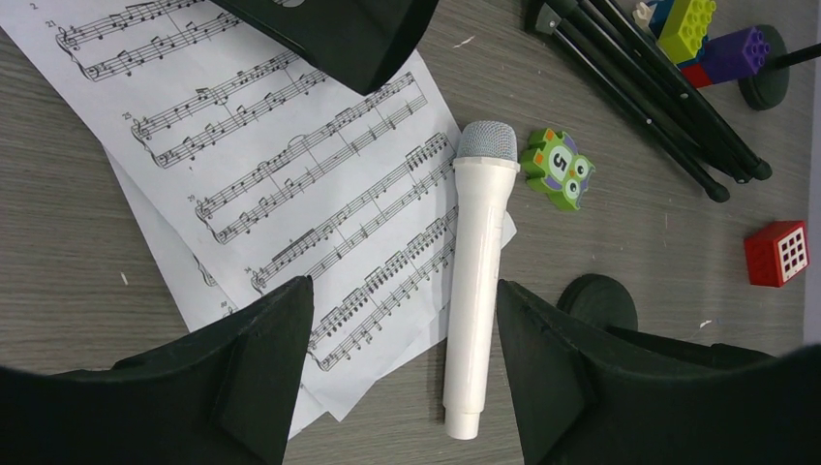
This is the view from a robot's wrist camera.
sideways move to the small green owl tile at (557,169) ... right by 12.9 cm
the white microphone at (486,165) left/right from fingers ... right by 5.5 cm
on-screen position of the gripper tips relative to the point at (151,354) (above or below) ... above
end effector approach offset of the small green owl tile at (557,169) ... 19.2 cm
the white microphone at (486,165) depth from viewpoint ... 29.0 cm
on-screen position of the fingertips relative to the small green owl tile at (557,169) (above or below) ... below
